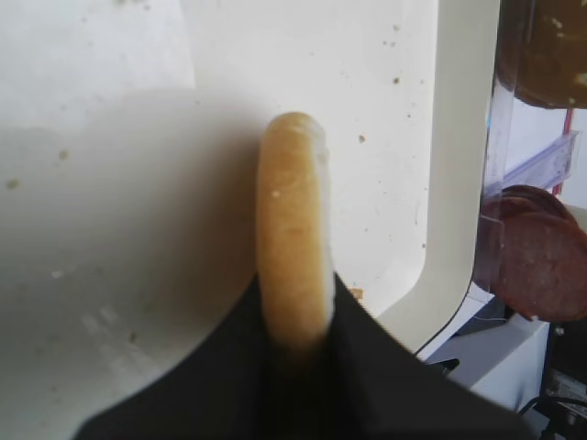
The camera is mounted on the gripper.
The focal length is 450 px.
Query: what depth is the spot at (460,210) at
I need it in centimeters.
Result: I'd say 23.2 cm.
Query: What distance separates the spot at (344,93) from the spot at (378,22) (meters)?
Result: Around 0.030 m.
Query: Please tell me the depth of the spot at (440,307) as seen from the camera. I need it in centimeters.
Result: Estimated at 24.6 cm.
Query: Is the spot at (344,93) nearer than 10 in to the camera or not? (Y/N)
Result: Y
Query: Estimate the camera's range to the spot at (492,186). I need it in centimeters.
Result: I'd estimate 22.7 cm.
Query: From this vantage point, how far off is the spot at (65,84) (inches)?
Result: 4.3 in or so.
